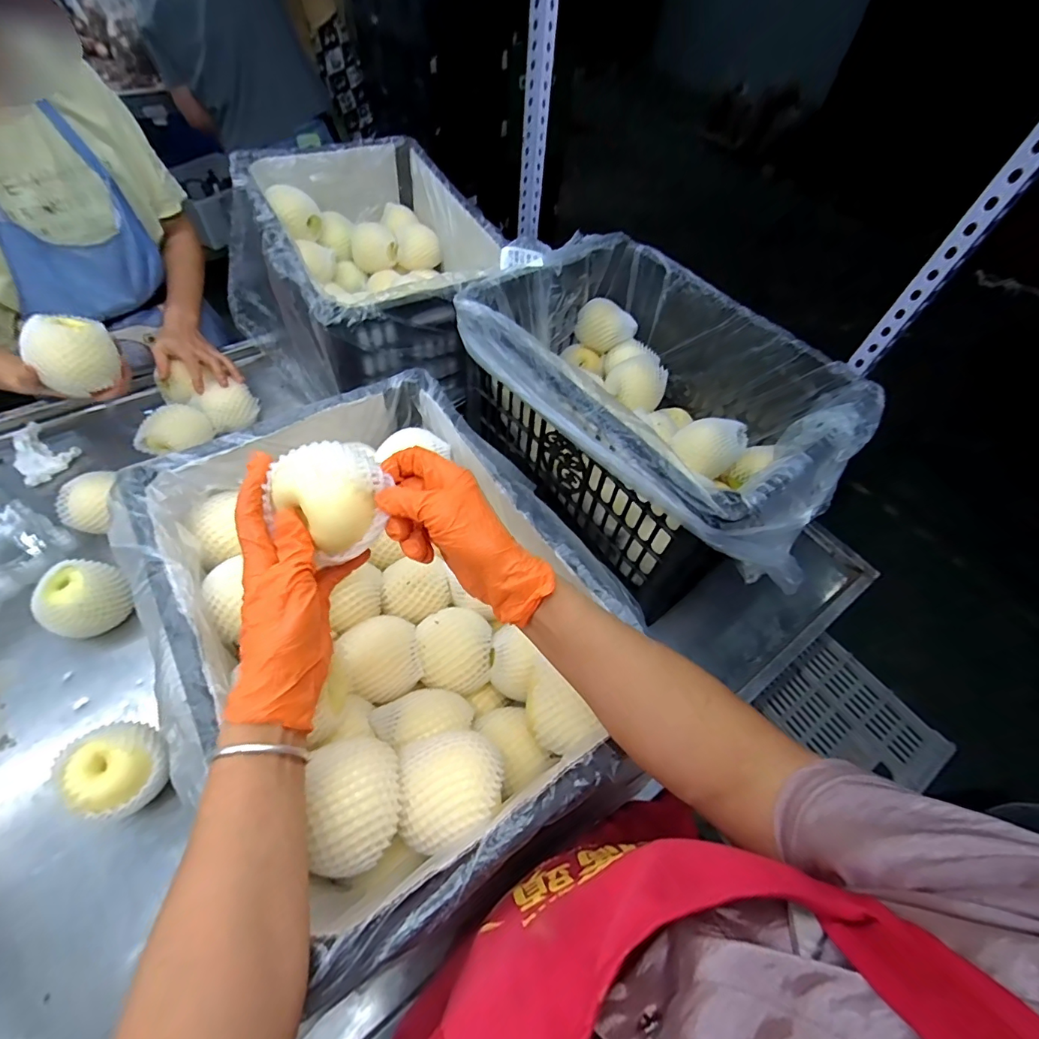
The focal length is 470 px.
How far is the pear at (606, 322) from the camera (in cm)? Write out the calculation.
Edges: (584, 304), (632, 339)
Actual span ≈ 10.1 cm
Span in pixels = √((632 - 584)² + (339 - 304)²) = 59 px
Distance = focal length × actual span / span in pixels = 470 × 10.1 / 59 = 80.5 cm
